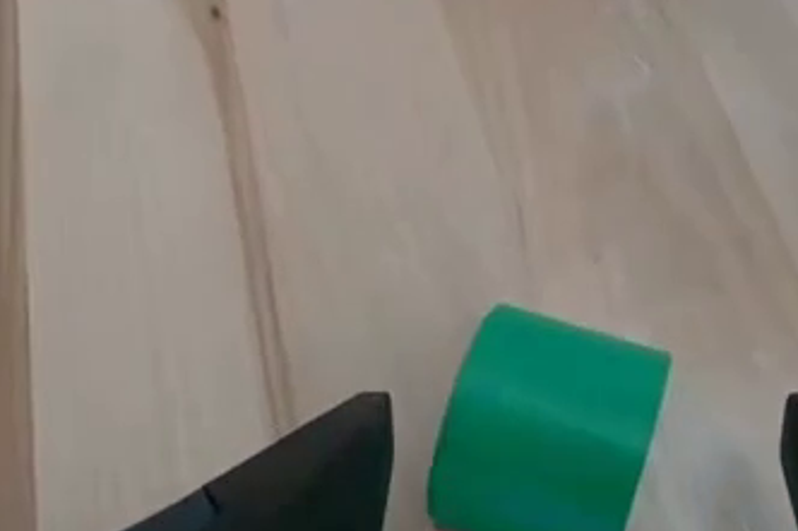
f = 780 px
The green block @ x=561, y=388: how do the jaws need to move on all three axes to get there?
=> Left by 0.4 cm, then up by 0.2 cm, then forward by 0.6 cm
